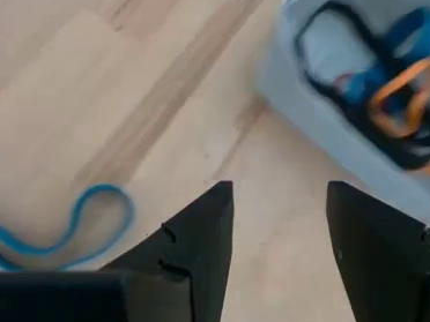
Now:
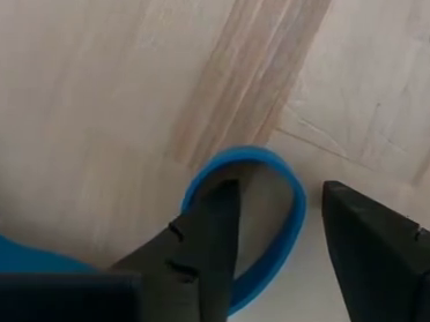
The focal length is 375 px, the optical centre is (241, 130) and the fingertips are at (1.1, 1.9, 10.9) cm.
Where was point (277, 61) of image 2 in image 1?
[135, 152]
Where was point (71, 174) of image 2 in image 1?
[22, 185]
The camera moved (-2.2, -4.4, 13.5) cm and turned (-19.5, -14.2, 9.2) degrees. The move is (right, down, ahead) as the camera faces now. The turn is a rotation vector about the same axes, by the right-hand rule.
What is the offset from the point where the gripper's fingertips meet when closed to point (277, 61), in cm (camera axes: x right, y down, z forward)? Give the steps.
In image 1: (135, 152)
Lens distortion: too large to triangulate
Estimated depth ≈ 10.3 cm
Right of the camera = (x − centre x) × depth ÷ focal length = (277 − 241) × 10.3 ÷ 375 = 1.0 cm
Down from the camera = (y − centre y) × depth ÷ focal length = (61 − 130) × 10.3 ÷ 375 = -1.9 cm
From the fingertips = (right, down, depth) − fingertips = (1.0, -1.9, 10.3) − (1.1, 1.9, 10.9) = (-0.1, -3.8, -0.6) cm
If I closed now, would that point be between the fingertips? no
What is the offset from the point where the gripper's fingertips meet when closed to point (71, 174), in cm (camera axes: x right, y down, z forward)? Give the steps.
In image 1: (22, 185)
Lens distortion: small
Corrected for the turn = (22, 185) rotated by (19.5, 14.2, -9.2) degrees = (134, 81)
Parallax in y = 81 − 174 = -93 px
Pixels from centre = 81 − 130 = -49 px
Depth = (focal length × move down − pixels from centre × move ahead) ÷ parallax = (375 × (-4.4) − (-49) × 13.5) ÷ (-93) = (-1650 − (-661.5)) ÷ (-93) = -988.5 ÷ (-93) = 10.6 cm
Right of the camera = (x − centre x) × depth ÷ focal length = (71 − 241) × 10.6 ÷ 375 = -4.8 cm
Down from the camera = (y − centre y) × depth ÷ focal length = (174 − 130) × 10.6 ÷ 375 = 1.2 cm
From the fingertips = (right, down, depth) − fingertips = (-4.8, 1.2, 10.6) − (1.1, 1.9, 10.9) = (-5.9, -0.7, -0.3) cm
If I closed now, would that point be between the fingertips? no
